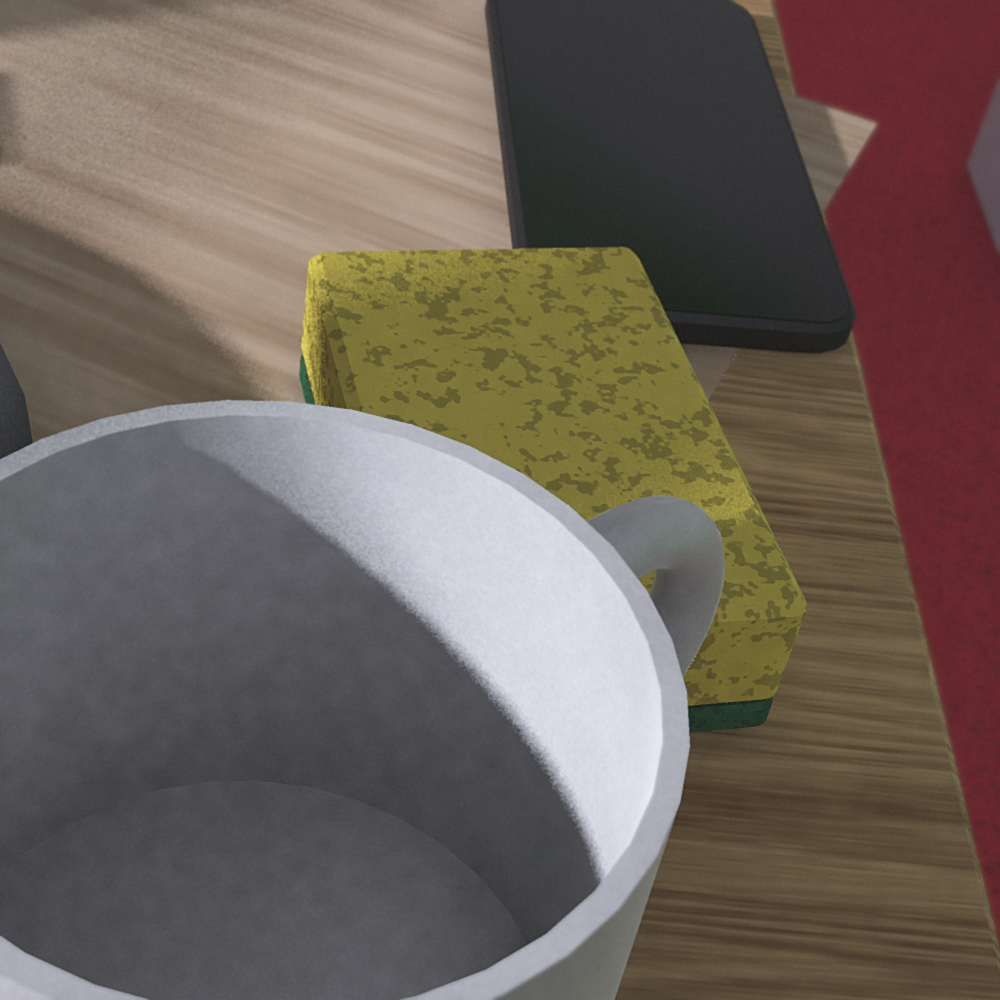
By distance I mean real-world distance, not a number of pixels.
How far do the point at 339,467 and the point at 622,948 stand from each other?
0.243ft

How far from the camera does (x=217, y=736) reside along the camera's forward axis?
26.7cm

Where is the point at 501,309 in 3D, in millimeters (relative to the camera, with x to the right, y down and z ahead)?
(0, -35, 331)

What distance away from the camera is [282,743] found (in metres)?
0.269

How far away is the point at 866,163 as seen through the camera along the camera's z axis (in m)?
1.954

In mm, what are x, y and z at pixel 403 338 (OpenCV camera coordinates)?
(-17, -29, 320)

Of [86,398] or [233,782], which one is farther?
[86,398]

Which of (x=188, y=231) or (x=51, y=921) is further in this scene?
(x=188, y=231)

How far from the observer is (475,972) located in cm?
25.5

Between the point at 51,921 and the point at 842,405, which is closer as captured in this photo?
the point at 51,921

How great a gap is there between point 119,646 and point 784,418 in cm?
16.8

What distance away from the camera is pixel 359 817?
272 millimetres

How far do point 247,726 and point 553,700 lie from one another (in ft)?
0.180

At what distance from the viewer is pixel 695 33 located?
471mm

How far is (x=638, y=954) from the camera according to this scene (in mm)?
266

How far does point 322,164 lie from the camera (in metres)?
0.414

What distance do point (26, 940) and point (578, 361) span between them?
138mm

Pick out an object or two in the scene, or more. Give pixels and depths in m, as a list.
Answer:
- phone [667, 163]: 0.420 m
